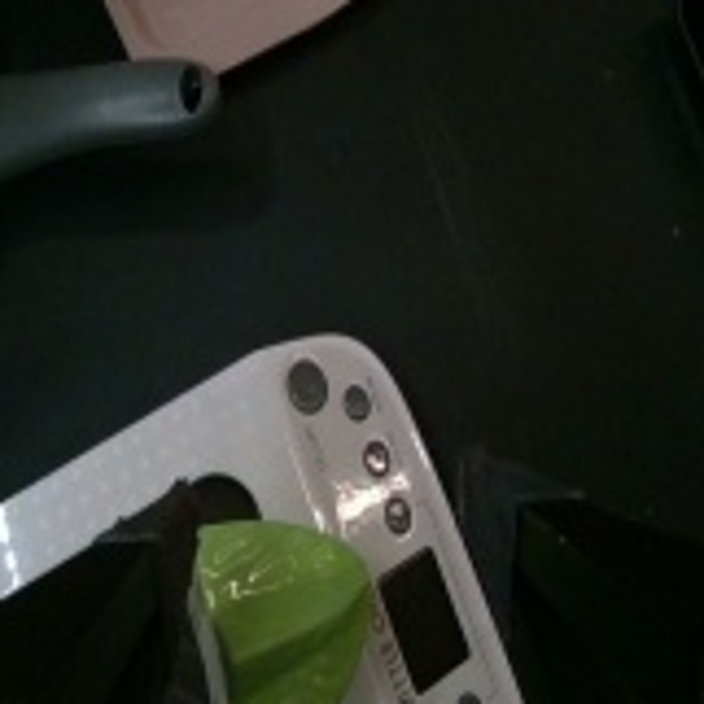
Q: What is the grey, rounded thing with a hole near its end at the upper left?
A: A handle
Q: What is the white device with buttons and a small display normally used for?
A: Weighing things
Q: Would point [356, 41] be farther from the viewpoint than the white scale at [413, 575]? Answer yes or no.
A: Yes
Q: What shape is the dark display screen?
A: Rectangular
